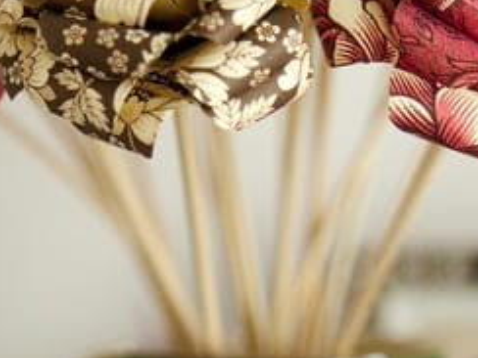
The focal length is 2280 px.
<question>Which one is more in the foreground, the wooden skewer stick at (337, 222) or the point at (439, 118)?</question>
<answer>The closer one is the point at (439, 118).</answer>
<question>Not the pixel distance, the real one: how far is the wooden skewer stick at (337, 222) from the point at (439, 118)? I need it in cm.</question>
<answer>11.5 cm or so.</answer>
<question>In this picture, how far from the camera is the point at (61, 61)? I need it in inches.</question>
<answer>I'd estimate 20.7 in.</answer>
